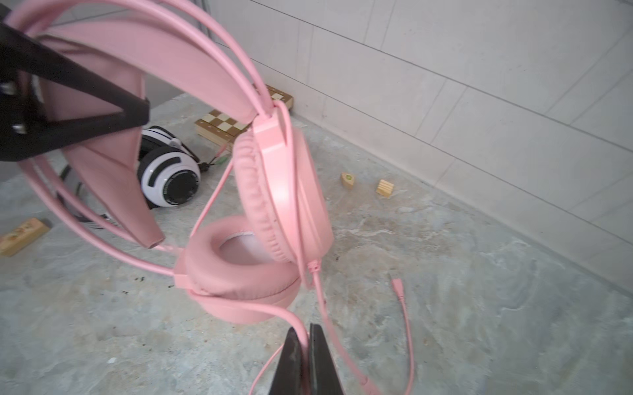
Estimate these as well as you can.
Operator: What's the depth of the pink headset seen at x=274, y=205 in this frame? Write "n/a" for anything that's not in the picture.
Robot: 127 millimetres
Operator: Give me the range from the camera to the white headset. Write "n/a" for anything that's not in the picture.
Robot: 361 millimetres
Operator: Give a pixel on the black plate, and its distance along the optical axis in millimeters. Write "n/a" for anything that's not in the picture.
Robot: n/a
Operator: Nearer to camera: the surface at x=51, y=40, or the surface at x=163, y=173?
Robot: The surface at x=51, y=40
